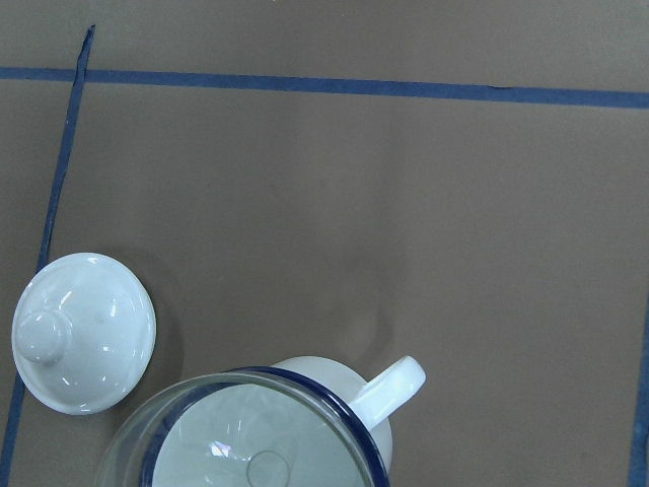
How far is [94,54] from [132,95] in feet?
0.162

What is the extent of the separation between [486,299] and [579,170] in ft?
0.305

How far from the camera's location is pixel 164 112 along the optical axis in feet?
1.110

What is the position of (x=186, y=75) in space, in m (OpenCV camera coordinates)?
(-0.099, -0.122, 0.338)

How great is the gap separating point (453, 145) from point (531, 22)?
0.090 metres

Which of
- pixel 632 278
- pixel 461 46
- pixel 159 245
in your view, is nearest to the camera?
pixel 632 278

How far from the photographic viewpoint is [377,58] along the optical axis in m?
0.309

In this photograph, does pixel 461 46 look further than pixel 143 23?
No

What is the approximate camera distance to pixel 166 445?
0.208m

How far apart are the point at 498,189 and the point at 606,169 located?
61 millimetres

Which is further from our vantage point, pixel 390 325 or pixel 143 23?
pixel 143 23

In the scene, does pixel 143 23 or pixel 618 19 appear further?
pixel 143 23

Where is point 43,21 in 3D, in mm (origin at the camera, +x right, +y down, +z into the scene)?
(-222, -177, 369)

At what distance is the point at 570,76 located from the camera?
283mm

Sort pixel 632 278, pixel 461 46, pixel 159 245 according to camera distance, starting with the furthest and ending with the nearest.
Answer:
pixel 159 245, pixel 461 46, pixel 632 278

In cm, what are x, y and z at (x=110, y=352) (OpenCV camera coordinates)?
(-13.9, 6.9, 30.6)

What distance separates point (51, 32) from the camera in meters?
0.367

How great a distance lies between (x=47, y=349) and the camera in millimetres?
293

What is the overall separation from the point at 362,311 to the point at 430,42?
178 millimetres

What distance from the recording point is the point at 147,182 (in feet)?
1.100

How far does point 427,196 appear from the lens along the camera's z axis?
293 millimetres

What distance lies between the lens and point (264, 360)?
304 mm

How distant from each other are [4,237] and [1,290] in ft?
0.131
